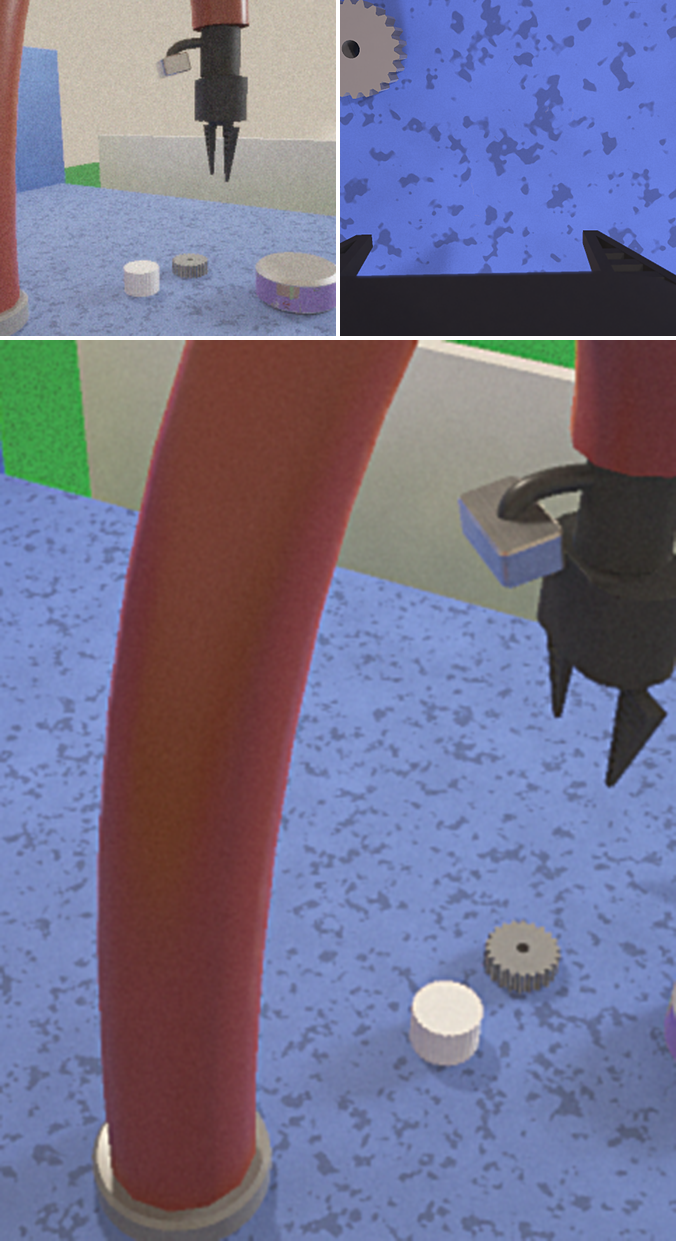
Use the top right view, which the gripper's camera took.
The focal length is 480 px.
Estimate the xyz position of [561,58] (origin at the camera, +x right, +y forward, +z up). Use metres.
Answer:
(0.025, 0.232, 0.053)

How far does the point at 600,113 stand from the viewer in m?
0.238

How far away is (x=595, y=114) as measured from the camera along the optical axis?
0.238 meters

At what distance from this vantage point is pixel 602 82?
23.4 cm

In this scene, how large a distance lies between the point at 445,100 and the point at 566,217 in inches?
3.38

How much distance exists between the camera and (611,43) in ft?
0.754

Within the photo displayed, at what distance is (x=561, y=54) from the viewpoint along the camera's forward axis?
23.2cm

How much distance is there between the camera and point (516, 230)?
0.830 ft

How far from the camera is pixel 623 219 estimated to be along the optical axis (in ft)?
0.822

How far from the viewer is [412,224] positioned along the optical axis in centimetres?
25.4

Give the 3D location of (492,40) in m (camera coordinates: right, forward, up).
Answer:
(-0.008, 0.231, 0.061)

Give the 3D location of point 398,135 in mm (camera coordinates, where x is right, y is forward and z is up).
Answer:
(-55, 243, 16)

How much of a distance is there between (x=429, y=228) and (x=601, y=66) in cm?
12.0

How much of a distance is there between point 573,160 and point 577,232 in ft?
0.127

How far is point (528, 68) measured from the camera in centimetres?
23.3
